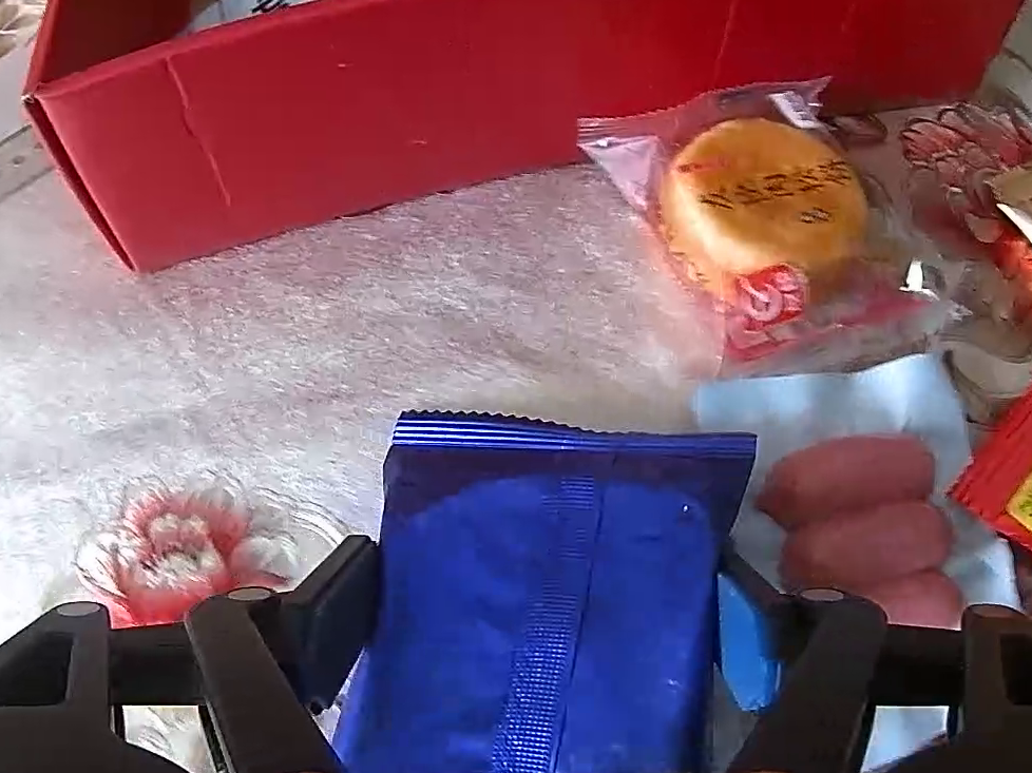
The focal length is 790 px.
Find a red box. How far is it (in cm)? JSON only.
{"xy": [318, 112], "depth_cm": 16.8}
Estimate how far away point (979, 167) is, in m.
0.22
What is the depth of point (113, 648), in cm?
7.8
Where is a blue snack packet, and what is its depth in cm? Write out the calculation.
Pixel: (552, 563)
Opposite edges: (381, 588), (714, 646)
Span in the image = √((714 - 381)² + (646 - 588)²) = 338 px
Real span ≈ 5.7 cm
Distance = focal length × real span / span in the image = 790 × 5.7 / 338 = 13.3 cm
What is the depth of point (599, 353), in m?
0.19
